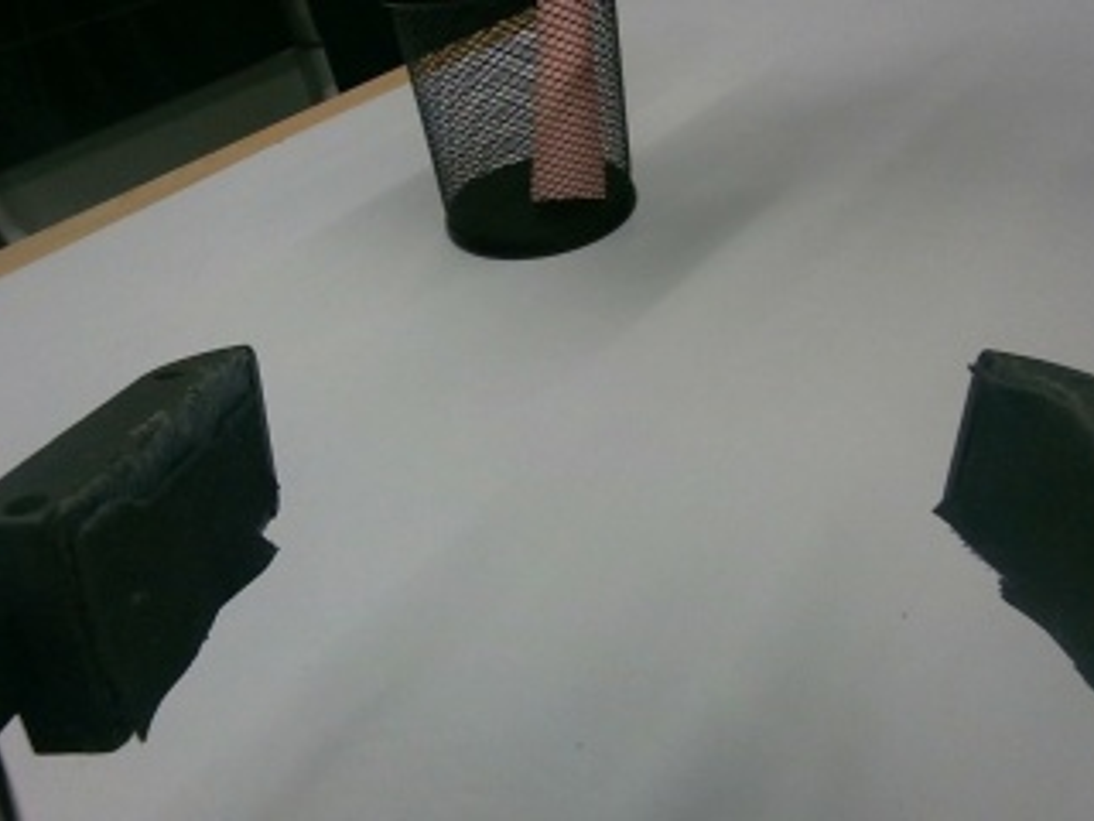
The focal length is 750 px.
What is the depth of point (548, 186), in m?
0.285
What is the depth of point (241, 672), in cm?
17.3
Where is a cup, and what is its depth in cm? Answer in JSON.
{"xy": [517, 131], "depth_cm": 27.1}
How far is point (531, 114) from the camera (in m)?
0.266
